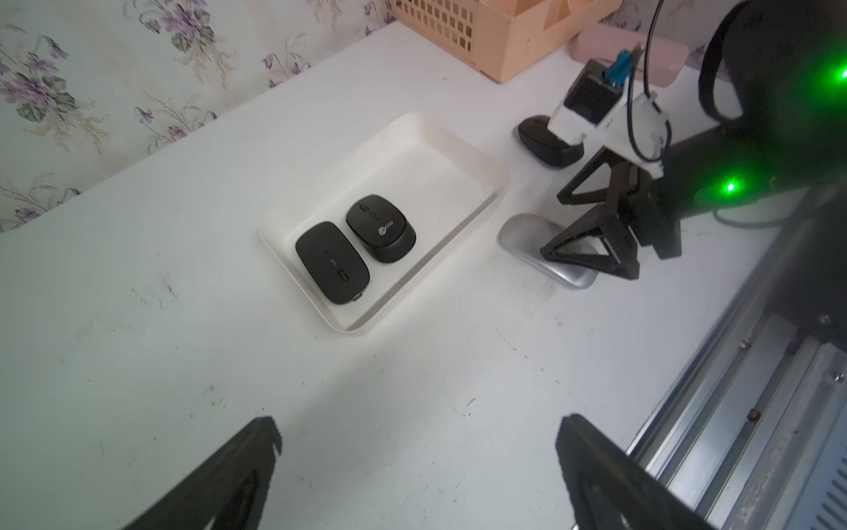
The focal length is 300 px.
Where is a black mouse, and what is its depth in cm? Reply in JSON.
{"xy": [377, 223], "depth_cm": 35.4}
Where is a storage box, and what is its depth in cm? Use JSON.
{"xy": [498, 34], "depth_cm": 45.3}
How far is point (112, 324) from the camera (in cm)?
35.2
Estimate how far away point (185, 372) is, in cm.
32.1
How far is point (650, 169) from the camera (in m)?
0.242
